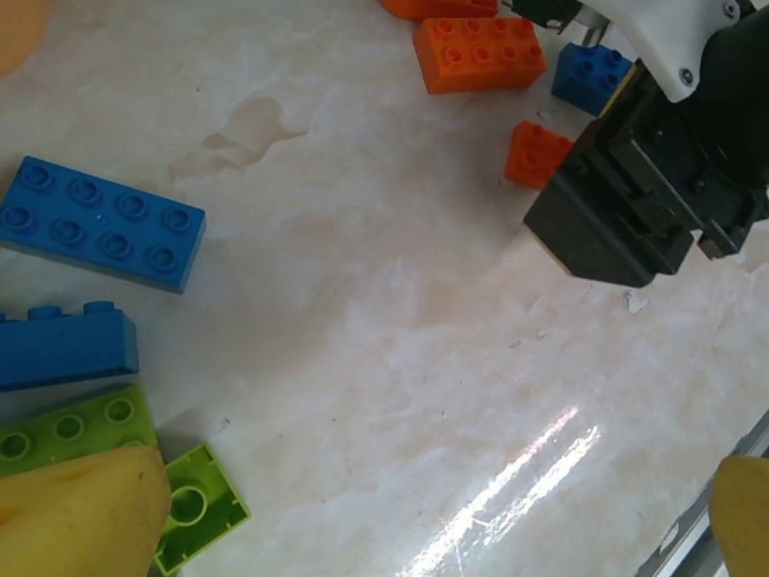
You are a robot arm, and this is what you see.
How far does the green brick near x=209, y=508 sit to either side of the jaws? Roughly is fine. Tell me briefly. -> For the green brick near x=209, y=508: 8 centimetres left.
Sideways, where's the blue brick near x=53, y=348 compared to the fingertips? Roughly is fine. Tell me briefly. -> My estimate is 12 centimetres left.
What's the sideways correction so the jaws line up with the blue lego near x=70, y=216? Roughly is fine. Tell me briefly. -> Roughly 13 centimetres left.
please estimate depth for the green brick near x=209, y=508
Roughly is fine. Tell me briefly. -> 19 centimetres, roughly.
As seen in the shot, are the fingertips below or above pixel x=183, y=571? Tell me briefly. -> The fingertips appear above pixel x=183, y=571 in the shot.
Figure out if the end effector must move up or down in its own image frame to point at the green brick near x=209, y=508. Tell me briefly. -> Head down to aim at the green brick near x=209, y=508.
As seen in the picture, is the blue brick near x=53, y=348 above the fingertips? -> Yes.
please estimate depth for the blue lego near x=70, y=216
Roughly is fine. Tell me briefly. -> The depth is 20 centimetres.
